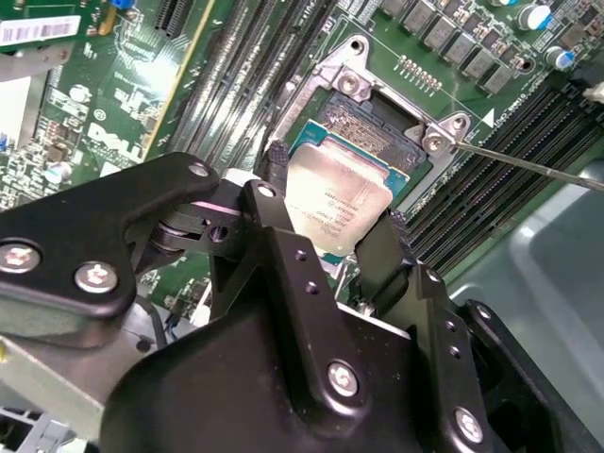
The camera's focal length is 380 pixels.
* **camera depth of the thin locking lever at (528, 165):** 4.9 inches
* **lens-to-cpu at (339, 198) distance:** 5.7 inches
* **more remote of the surface at (442, 331) and the surface at (390, 102):** the surface at (390, 102)
* **depth reading for the surface at (447, 314):** 3.8 inches
* **distance camera to the surface at (587, 389):** 5.1 inches
* **the surface at (82, 190) depth value:** 3.0 inches
